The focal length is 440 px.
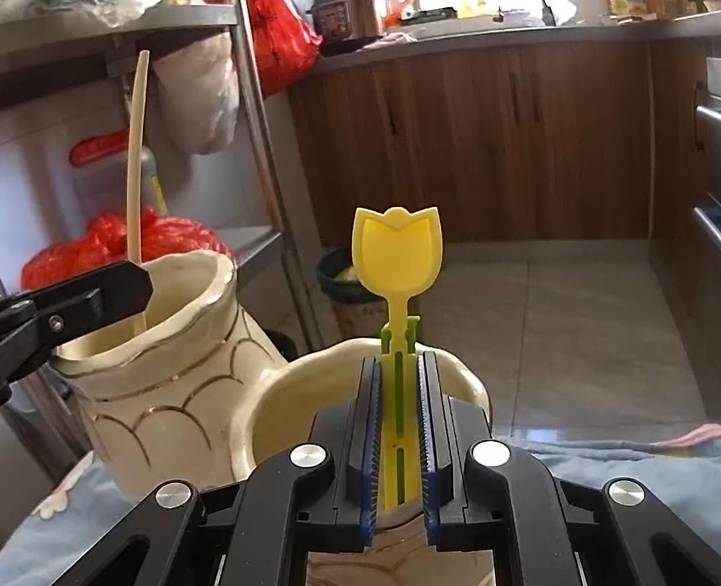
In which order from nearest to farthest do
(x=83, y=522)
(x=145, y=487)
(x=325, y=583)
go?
(x=325, y=583) < (x=145, y=487) < (x=83, y=522)

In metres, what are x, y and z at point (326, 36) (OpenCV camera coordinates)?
(-0.136, -0.887, 1.349)

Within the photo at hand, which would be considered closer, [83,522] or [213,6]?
[83,522]

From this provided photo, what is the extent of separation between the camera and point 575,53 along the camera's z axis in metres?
1.030

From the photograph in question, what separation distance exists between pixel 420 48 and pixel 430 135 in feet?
0.931

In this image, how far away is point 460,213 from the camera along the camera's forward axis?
1.436 m

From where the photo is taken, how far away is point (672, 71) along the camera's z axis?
0.777 m

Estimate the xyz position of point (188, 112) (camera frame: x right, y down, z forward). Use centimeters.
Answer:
(-37.9, -37.9, 84.0)

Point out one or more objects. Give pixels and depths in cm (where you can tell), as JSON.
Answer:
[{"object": "blue cloth", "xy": [652, 477]}, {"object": "metal shelf rack", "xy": [230, 27], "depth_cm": 64.4}, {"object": "yellow-green tulip-topped utensil", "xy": [398, 248], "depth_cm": 11.7}]

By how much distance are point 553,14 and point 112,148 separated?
5.089ft

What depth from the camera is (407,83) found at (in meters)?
1.269

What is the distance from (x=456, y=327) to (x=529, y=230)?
0.440 metres

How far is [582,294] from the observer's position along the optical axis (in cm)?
121.7

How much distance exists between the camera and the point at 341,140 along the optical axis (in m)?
1.453

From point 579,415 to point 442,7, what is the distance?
1698 millimetres

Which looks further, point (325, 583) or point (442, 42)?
point (442, 42)

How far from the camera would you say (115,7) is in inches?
15.52

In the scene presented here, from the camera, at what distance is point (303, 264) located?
5.230ft
